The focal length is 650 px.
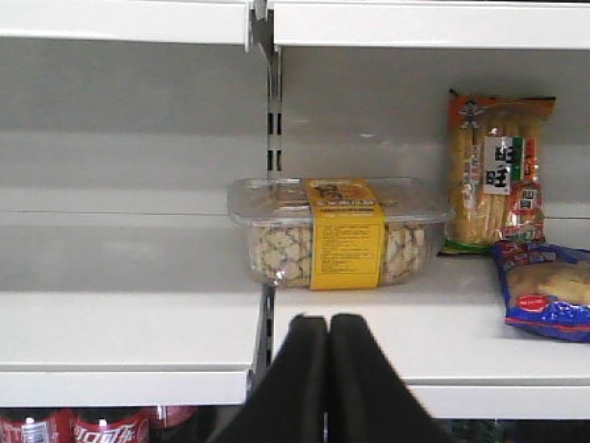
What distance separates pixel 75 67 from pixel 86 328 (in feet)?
1.172

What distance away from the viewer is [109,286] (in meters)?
0.707

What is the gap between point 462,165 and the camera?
0.777 m

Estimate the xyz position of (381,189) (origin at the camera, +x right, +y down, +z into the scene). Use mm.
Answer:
(99, -37, 738)

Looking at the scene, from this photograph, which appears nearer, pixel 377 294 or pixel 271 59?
pixel 377 294

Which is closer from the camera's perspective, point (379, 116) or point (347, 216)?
point (347, 216)

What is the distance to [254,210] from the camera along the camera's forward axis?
681 millimetres

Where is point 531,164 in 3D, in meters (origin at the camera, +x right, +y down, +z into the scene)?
(0.283, -0.069, 0.766)

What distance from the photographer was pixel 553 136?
829mm

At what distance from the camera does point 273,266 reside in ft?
2.242

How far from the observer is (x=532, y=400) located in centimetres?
53.2

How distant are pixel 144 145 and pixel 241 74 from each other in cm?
15.8

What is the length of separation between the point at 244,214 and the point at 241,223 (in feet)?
0.052

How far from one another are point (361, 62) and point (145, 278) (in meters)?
0.366

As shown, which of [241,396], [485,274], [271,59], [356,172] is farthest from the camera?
[356,172]

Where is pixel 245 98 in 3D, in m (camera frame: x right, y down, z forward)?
(-0.062, -0.156, 0.822)

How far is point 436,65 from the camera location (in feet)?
2.630

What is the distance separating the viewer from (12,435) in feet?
2.330

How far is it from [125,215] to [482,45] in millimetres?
577

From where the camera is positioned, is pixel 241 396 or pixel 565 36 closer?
pixel 565 36

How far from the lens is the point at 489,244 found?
77.7 cm

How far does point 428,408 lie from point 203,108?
47.4 cm

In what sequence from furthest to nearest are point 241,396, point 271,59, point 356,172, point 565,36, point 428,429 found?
point 356,172 → point 271,59 → point 241,396 → point 565,36 → point 428,429
